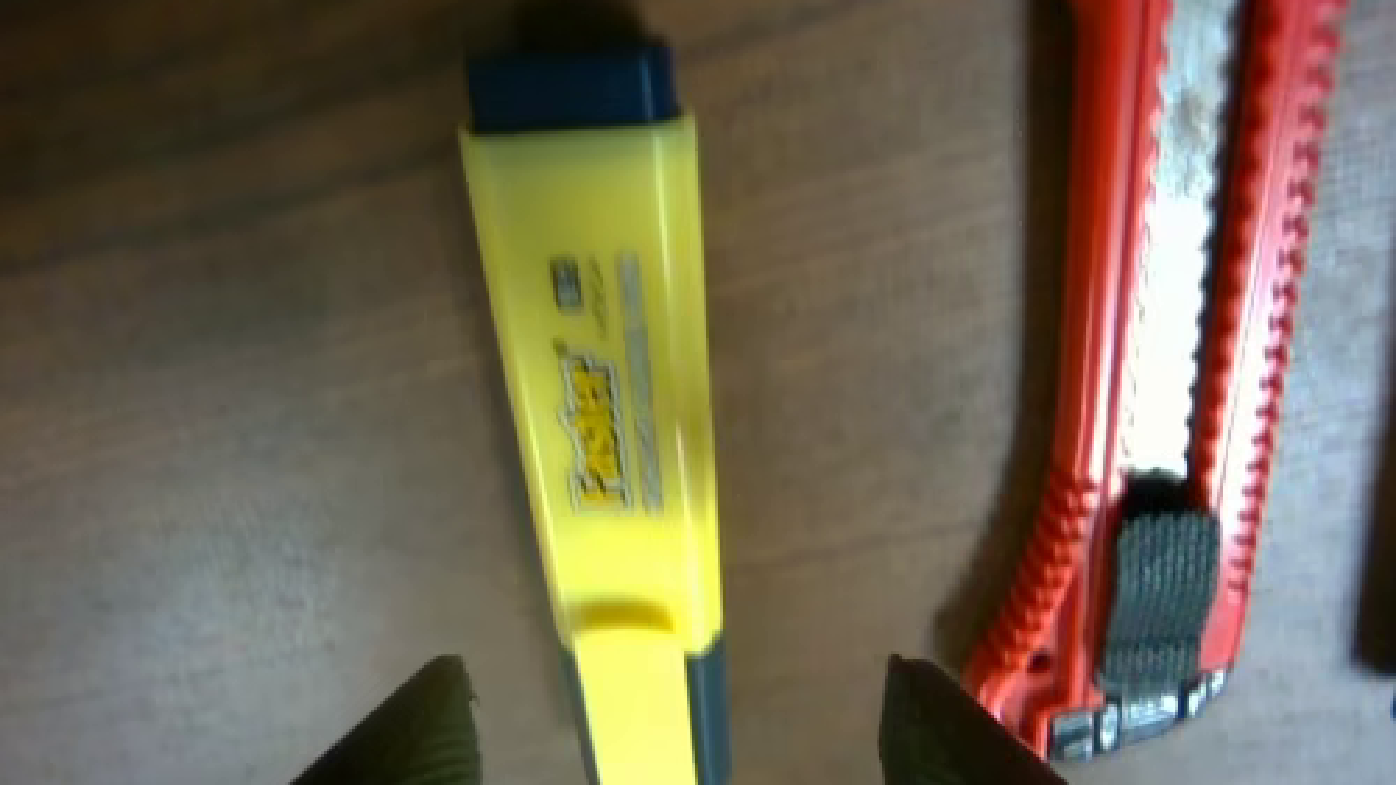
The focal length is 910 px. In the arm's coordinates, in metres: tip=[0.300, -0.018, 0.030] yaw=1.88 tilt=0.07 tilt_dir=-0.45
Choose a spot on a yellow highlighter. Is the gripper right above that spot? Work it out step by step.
Yellow highlighter: at (576, 138)
Spot straight below the gripper: (695, 534)
Offset right in the picture ≈ -0.013 m
Offset up in the picture ≈ 0.052 m
Picture right, in the arm's axes = (cos(yaw), sin(yaw)) = (cos(1.88), sin(1.88)) = (-0.304, 0.953)
Picture up, in the arm's axes = (-sin(yaw), cos(yaw)) = (-0.953, -0.304)
Move = offset right × picture right + offset up × picture up = -0.013 × (-0.304, 0.953) + 0.052 × (-0.953, -0.304) = (-0.046, -0.028) m
Goal = tip + move = (0.300, -0.018) + (-0.046, -0.028) = (0.254, -0.046) m
Length of the move = √((-0.046)² + (-0.028)²) = 0.054 m
Lined up (within 0.02 m)? 0.054 ≥ 0.02, so no
